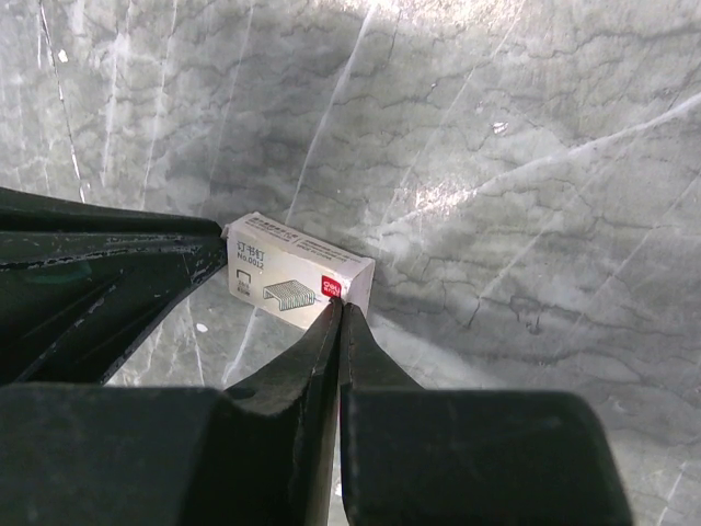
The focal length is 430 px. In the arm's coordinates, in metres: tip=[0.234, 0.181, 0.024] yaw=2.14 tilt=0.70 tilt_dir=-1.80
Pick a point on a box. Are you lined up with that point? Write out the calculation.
Box: at (288, 273)
Where the gripper would land, going straight down: (363, 298)
Gap right in the image ≈ -0.020 m
Gap up in the image ≈ 0.012 m
Image right, in the arm's axes = (cos(yaw), sin(yaw)) = (cos(2.14), sin(2.14)) = (-0.539, 0.842)
Image up, in the arm's axes = (-sin(yaw), cos(yaw)) = (-0.842, -0.539)
Move = gap right · image right + gap up · image up = -0.020 · (-0.539, 0.842) + 0.012 · (-0.842, -0.539) = (0.001, -0.023) m
Goal = tip + move = (0.234, 0.181) + (0.001, -0.023) = (0.235, 0.158) m
Length of the move = √(0.001² + (-0.023)²) = 0.023 m
Lined up (within 0.02 m)? 0.023 ≥ 0.02, so no
